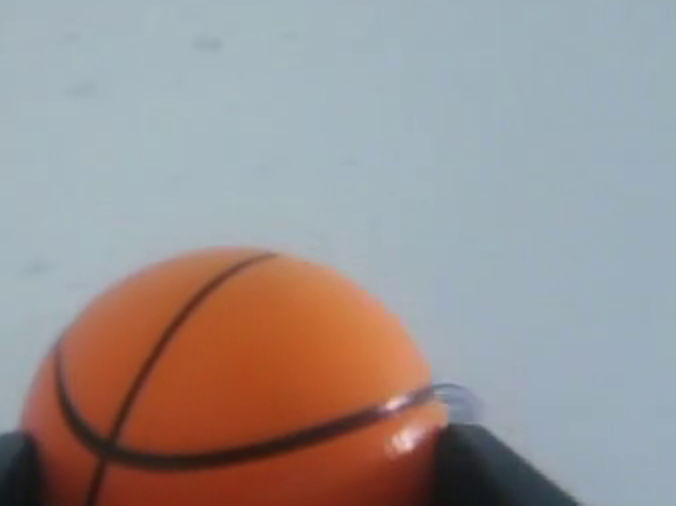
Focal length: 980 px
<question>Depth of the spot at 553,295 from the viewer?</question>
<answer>338 mm.</answer>
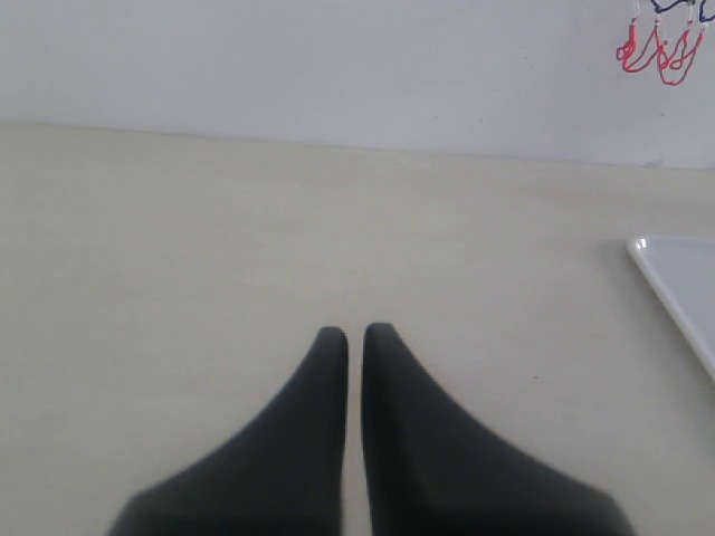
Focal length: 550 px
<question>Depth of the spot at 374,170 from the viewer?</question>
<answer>630 mm.</answer>
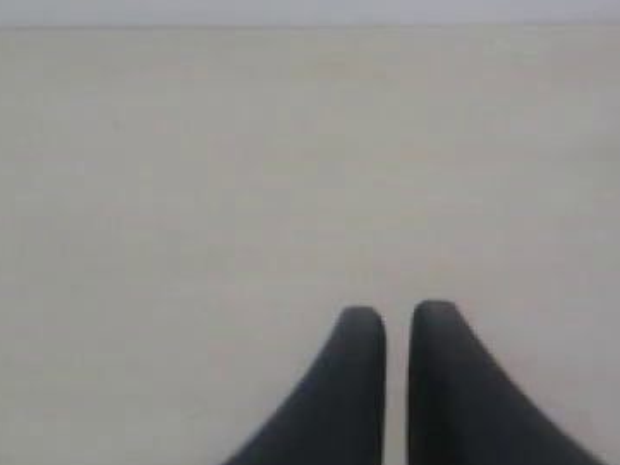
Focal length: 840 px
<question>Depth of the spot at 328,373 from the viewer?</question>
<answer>96 mm.</answer>
